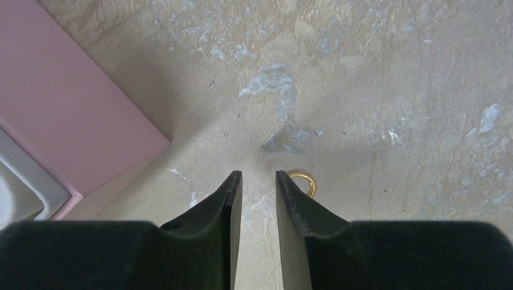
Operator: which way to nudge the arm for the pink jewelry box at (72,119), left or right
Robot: Left.
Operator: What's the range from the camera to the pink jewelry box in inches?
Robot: 4.6 in.
